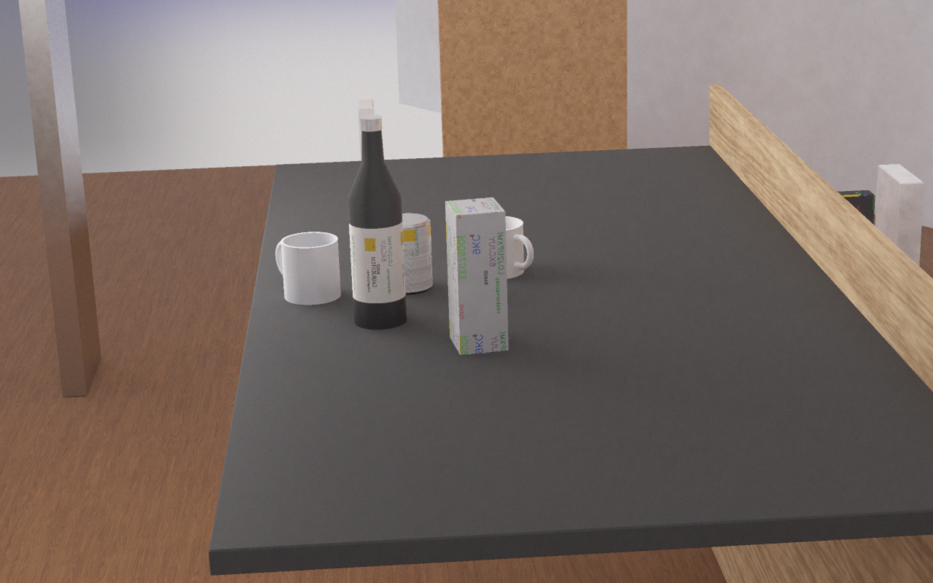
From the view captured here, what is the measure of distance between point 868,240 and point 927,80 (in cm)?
359.3

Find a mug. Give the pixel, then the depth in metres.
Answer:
[310, 267], 2.496 metres

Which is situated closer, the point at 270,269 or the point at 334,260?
the point at 334,260

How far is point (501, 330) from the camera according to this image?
228.9 centimetres

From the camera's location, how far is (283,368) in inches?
89.00

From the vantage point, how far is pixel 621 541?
1.781 m

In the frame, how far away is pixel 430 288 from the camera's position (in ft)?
8.419

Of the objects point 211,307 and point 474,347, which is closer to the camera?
point 474,347

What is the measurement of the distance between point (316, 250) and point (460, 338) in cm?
32.5

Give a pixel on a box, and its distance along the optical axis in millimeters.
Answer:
[477, 275], 2258 millimeters

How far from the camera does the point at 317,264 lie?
8.192ft

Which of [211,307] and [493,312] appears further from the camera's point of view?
[211,307]

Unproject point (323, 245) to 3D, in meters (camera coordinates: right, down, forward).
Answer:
(-0.219, -0.071, 2.567)

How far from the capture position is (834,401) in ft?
6.869

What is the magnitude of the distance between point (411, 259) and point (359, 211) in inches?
7.80

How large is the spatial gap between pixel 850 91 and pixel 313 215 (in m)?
3.484

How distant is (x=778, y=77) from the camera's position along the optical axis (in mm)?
6254

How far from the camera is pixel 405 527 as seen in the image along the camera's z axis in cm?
179.0

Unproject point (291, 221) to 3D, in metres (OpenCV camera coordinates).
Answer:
(-0.308, -0.124, 2.961)
